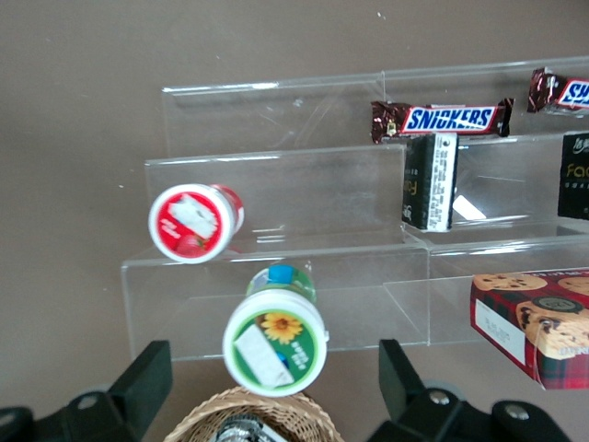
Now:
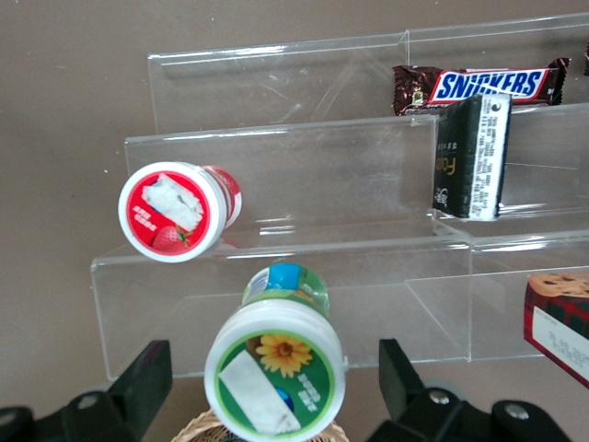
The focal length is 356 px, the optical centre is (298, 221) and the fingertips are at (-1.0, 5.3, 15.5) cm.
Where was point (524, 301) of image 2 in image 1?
[470, 295]
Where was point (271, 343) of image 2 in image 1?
[272, 319]
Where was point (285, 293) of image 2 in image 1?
[282, 285]
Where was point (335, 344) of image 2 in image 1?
[318, 321]
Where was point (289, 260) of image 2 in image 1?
[283, 262]
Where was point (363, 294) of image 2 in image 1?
[344, 290]
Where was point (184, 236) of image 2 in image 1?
[202, 242]
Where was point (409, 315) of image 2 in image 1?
[380, 307]
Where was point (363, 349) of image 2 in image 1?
[344, 335]
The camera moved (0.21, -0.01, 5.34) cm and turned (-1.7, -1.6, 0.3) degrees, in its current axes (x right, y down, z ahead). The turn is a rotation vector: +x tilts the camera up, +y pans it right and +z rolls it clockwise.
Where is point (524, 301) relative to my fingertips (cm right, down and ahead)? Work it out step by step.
Same point in image 1: (470, 295)
Lens distortion: small
With the camera's turn undone = (470, 295) rotated by (1.7, 1.6, -0.3) degrees = (482, 284)
Parallax in x = 482 - 524 = -42 px
Pixels from centre = 482 - 298 = 184 px
Depth = (focal length * move right - pixels from centre * move ahead) / parallax = (356 * 0.21 - 184 * 5.34) / (-42) = (74.76 - 982.56) / (-42) = -907.8 / (-42) = 21.6 cm
Right of the camera = (x - centre x) * depth / focal length = (524 - 298) * 21.6 / 356 = 13.7 cm
Down from the camera = (y - centre y) * depth / focal length = (301 - 221) * 21.6 / 356 = 4.9 cm
From the fingertips = (right, down, depth) - fingertips = (13.7, 4.9, 21.6) - (-1.0, 5.3, 15.5) = (14.7, -0.4, 6.1) cm
Between the fingers? no
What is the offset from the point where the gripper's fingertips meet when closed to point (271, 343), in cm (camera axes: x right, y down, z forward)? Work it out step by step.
Same point in image 1: (272, 319)
Lens distortion: small
With the camera's turn undone = (272, 319) rotated by (1.7, 1.6, -0.3) degrees = (283, 308)
Parallax in y = 308 - 343 = -35 px
Pixels from centre = 308 - 221 = 87 px
Depth = (focal length * move down - pixels from centre * move ahead) / parallax = (356 * (-0.01) - 87 * 5.34) / (-35) = (-3.56 - 464.58) / (-35) = -468.14 / (-35) = 13.4 cm
Right of the camera = (x - centre x) * depth / focal length = (271 - 298) * 13.4 / 356 = -1.0 cm
Down from the camera = (y - centre y) * depth / focal length = (343 - 221) * 13.4 / 356 = 4.6 cm
From the fingertips = (right, down, depth) - fingertips = (-1.0, 4.6, 13.4) - (-1.0, 5.3, 15.5) = (0.0, -0.7, -2.1) cm
Between the fingers? yes
